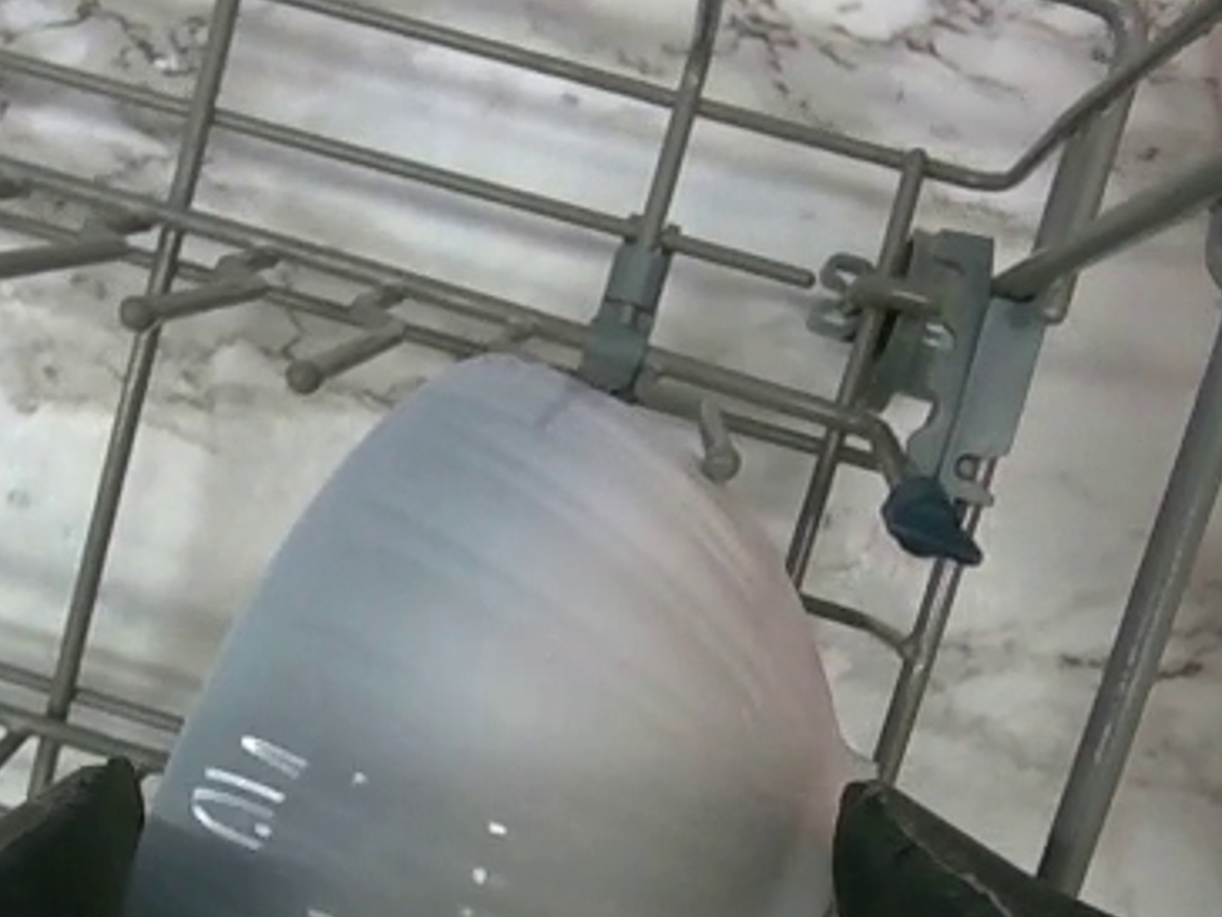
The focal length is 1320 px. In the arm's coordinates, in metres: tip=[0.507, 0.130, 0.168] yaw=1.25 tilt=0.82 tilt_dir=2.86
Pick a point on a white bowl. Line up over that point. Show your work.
White bowl: at (481, 898)
Going straight down, the gripper lands at: (496, 813)
Offset right in the image ≈ -0.001 m
Offset up in the image ≈ -0.007 m
Image right, in the arm's axes = (cos(yaw), sin(yaw)) = (cos(1.25), sin(1.25)) = (0.315, 0.949)
Image up, in the arm's axes = (-sin(yaw), cos(yaw)) = (-0.949, 0.315)
Move = offset right × image right + offset up × image up = -0.001 × (0.315, 0.949) + (-0.007) × (-0.949, 0.315) = (0.006, -0.003) m
Target = tip + move = (0.507, 0.130) + (0.006, -0.003) = (0.513, 0.127) m
Distance to move = √(0.006² + (-0.003)²) = 0.007 m
Lined up before the move (within 0.02 m)? 0.007 < 0.02, so yes
